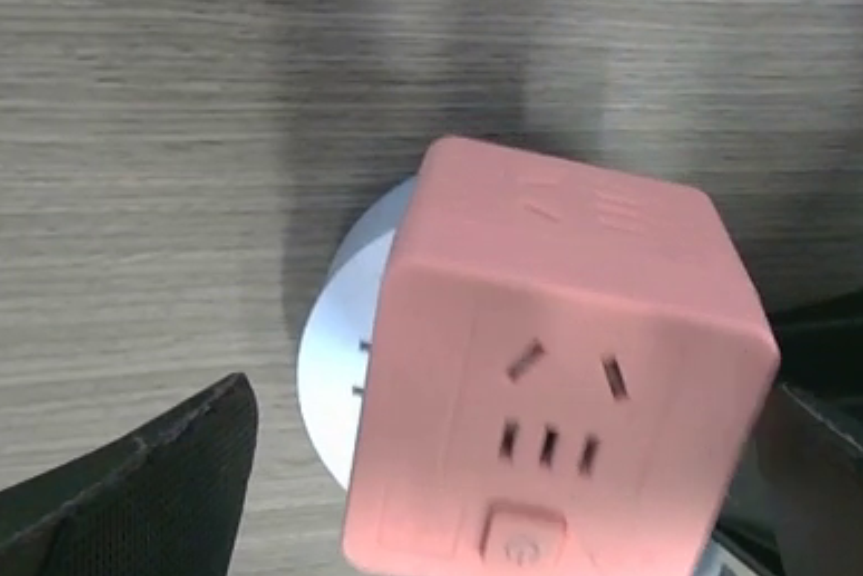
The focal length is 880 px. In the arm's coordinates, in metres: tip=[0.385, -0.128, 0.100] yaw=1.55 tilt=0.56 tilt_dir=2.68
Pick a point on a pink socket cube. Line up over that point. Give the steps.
Pink socket cube: at (574, 358)
Going straight down, the gripper lands at: (515, 393)
Error right in the image ≈ 0.004 m
Error up in the image ≈ 0.016 m
Image right, in the arm's axes = (cos(yaw), sin(yaw)) = (cos(1.55), sin(1.55)) = (0.021, 1.000)
Image up, in the arm's axes = (-sin(yaw), cos(yaw)) = (-1.000, 0.021)
Move = error right · image right + error up · image up = 0.004 · (0.021, 1.000) + 0.016 · (-1.000, 0.021) = (-0.016, 0.004) m
Target = tip + move = (0.385, -0.128) + (-0.016, 0.004) = (0.369, -0.124) m
Length of the move = √((-0.016)² + 0.004²) = 0.016 m
Lined up before the move (within 0.02 m)? 0.016 < 0.02, so yes
